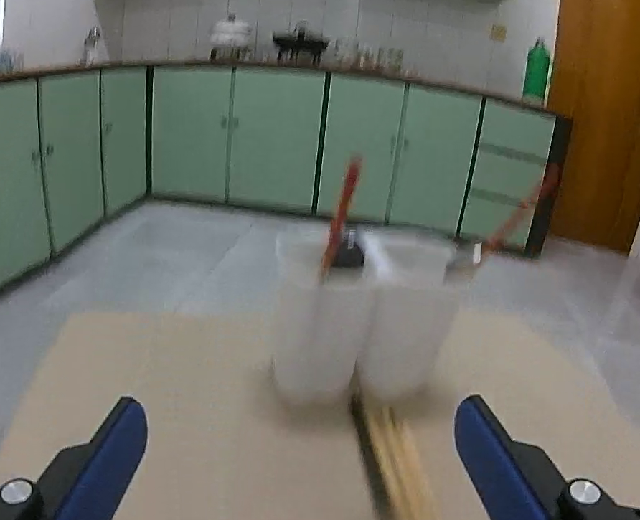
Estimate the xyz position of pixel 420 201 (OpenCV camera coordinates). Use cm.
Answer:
(49.2, -28.9, 212.4)

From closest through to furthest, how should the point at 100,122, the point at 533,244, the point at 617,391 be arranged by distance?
the point at 617,391
the point at 100,122
the point at 533,244

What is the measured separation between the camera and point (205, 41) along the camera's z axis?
2.460m

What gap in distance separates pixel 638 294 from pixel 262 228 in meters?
2.061

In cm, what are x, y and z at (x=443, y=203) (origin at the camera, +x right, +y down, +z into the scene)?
(60.9, -28.3, 210.3)

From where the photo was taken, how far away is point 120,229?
6.356ft

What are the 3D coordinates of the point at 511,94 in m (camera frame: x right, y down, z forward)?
(1.145, -1.000, 2.327)

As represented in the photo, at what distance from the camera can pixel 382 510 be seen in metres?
0.253

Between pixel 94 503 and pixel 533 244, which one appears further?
pixel 533 244

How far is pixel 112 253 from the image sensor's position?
170.5 centimetres

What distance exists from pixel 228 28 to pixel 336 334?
2273 mm

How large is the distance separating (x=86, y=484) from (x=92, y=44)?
2716 millimetres

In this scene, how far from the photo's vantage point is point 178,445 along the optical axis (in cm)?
28.5

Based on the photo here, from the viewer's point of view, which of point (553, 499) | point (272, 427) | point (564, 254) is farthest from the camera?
point (564, 254)

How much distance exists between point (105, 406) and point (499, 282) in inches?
71.76

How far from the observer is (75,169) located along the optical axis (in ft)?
5.254

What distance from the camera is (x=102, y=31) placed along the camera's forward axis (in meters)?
2.257

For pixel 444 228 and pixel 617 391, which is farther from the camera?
pixel 444 228

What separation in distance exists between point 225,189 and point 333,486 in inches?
83.73

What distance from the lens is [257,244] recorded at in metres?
1.917

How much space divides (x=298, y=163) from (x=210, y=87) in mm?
598

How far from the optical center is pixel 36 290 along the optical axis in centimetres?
137.0
